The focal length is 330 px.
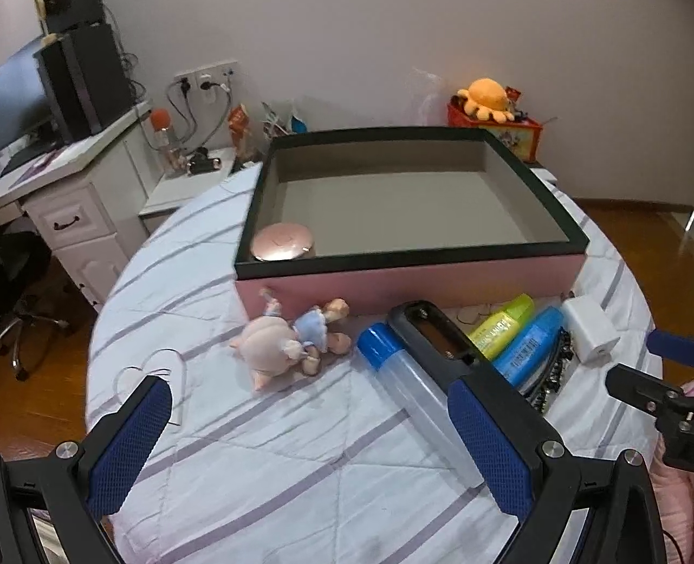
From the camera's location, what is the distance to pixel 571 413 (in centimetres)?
17.8

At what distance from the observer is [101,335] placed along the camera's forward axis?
0.782ft

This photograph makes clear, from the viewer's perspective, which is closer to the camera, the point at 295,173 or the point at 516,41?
the point at 295,173

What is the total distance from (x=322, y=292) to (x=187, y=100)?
3.795 feet

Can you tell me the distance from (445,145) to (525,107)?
114.0 cm

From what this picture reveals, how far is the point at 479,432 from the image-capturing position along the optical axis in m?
0.09

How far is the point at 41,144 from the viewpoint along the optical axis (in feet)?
2.56

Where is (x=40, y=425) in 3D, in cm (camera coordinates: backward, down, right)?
(-77.1, 55.8, -113.8)

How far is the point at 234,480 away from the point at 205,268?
0.20 m

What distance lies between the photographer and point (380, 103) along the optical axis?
1.10 metres

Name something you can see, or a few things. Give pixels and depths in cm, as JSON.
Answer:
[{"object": "plush doll", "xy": [285, 339], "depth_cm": 20.3}]

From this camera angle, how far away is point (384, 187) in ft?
1.22

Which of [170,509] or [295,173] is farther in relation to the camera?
[295,173]

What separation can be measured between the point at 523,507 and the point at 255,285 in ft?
0.67

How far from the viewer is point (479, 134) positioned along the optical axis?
37.8cm

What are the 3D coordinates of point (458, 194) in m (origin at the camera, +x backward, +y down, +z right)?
(-0.360, -0.099, 0.130)

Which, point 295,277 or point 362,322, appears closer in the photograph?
point 295,277

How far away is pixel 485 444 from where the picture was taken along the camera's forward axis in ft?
0.28
